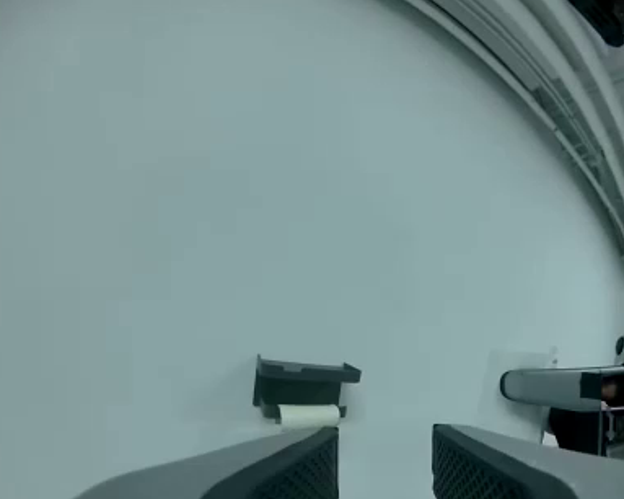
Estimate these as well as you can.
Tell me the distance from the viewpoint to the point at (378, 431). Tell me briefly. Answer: Around 46.4 cm.
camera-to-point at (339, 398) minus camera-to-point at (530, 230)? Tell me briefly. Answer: Just about -35.2 cm.
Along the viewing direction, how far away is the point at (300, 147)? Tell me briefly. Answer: Looks like 58.6 cm.
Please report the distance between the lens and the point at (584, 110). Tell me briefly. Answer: Estimated at 84.2 cm.
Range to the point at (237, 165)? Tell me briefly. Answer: About 53.7 cm.
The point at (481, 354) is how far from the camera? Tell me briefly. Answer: Looks like 59.3 cm.
